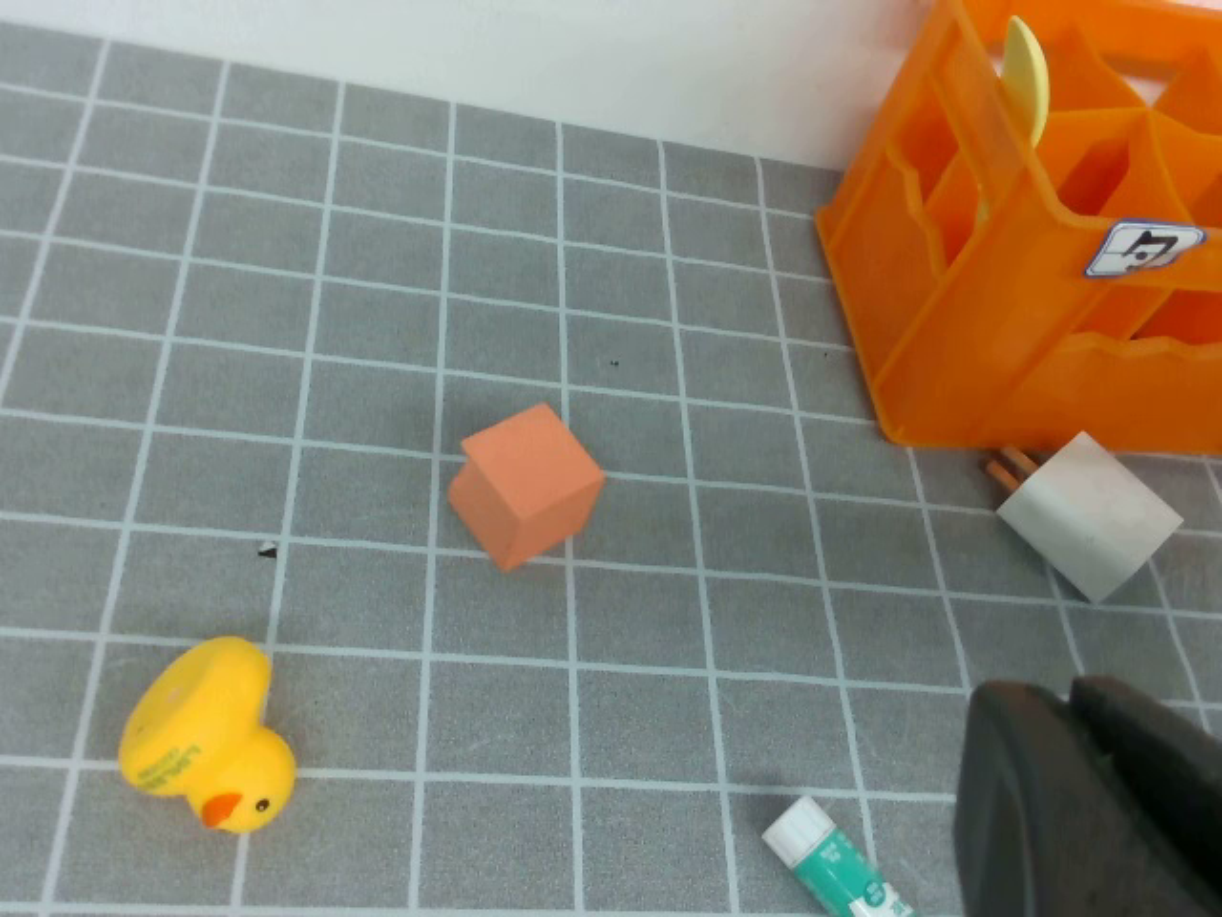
When the yellow duck is dragged toward the photo's centre, which side of it leads, left or right?
=> Right.
The orange cube at (524,491) is not as close as the yellow duck to which side edge of the photo, right or left?
=> Left.
